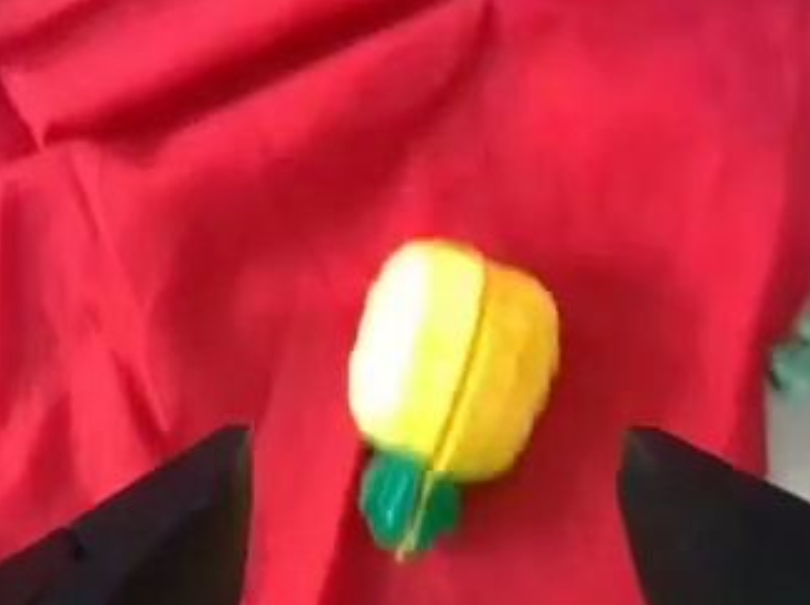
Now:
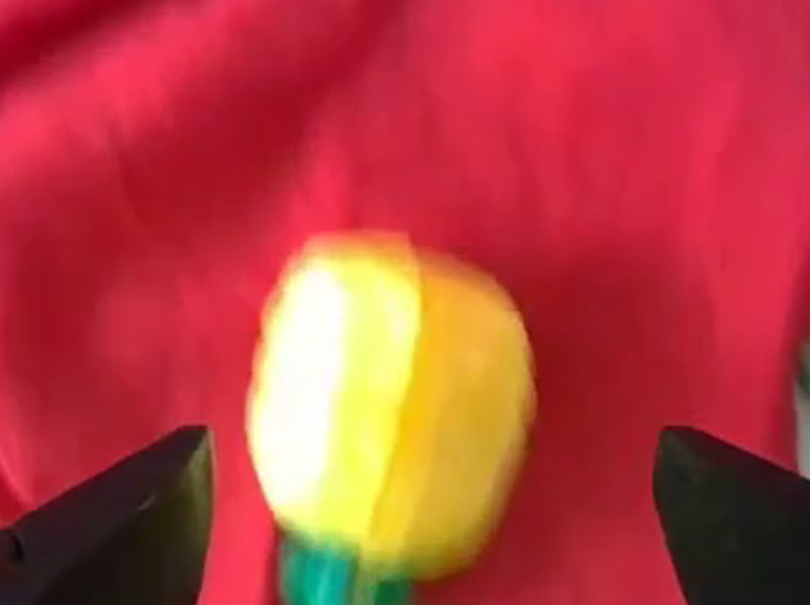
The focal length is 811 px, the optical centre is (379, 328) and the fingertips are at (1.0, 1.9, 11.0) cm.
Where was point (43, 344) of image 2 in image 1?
[194, 306]
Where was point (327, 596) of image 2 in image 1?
[395, 504]
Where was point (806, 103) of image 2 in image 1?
[772, 164]
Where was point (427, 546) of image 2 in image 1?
[473, 464]
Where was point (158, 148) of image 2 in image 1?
[293, 168]
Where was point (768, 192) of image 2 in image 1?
[742, 226]
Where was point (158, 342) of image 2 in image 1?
[281, 307]
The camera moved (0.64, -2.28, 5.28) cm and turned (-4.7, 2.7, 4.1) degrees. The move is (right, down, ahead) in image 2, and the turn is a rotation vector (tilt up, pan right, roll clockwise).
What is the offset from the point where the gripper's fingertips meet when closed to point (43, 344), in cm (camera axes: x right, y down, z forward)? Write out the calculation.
In image 1: (194, 306)
Lens distortion: small
With the camera's turn undone = (194, 306) rotated by (4.7, -2.7, -4.1) degrees = (149, 253)
Parallax in x = 149 - 43 = 106 px
Pixels from centre = 149 - 379 = -230 px
Depth = (focal length · move right - pixels from centre · move ahead) / parallax = (811 · 0.64 - (-230) · 5.28) / 106 = (519.04 - (-1214.4)) / 106 = 1733.44 / 106 = 16.4 cm
Right of the camera = (x - centre x) · depth / focal length = (43 - 379) · 16.4 / 811 = -6.8 cm
Down from the camera = (y - centre y) · depth / focal length = (344 - 328) · 16.4 / 811 = 0.3 cm
Offset = (right, down, depth) - fingertips = (-6.8, 0.3, 16.4) - (1.0, 1.9, 11.0) = (-7.8, -1.6, 5.4) cm
Between the fingers? no
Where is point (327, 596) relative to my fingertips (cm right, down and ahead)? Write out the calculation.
In image 1: (395, 504)
Lens distortion: small
With the camera's turn undone = (395, 504) rotated by (4.7, -2.7, -4.1) degrees = (367, 435)
Parallax in y = 435 - 596 = -161 px
Pixels from centre = 435 - 328 = 107 px
Depth = (focal length · move down - pixels from centre · move ahead) / parallax = (811 · (-2.28) - 107 · 5.28) / (-161) = (-1849.08 - 564.96) / (-161) = -2414.04 / (-161) = 15.0 cm
Right of the camera = (x - centre x) · depth / focal length = (327 - 379) · 15.0 / 811 = -1.0 cm
Down from the camera = (y - centre y) · depth / focal length = (596 - 328) · 15.0 / 811 = 5.0 cm
Offset = (right, down, depth) - fingertips = (-1.0, 5.0, 15.0) - (1.0, 1.9, 11.0) = (-2.0, 3.1, 4.0) cm
Between the fingers? no
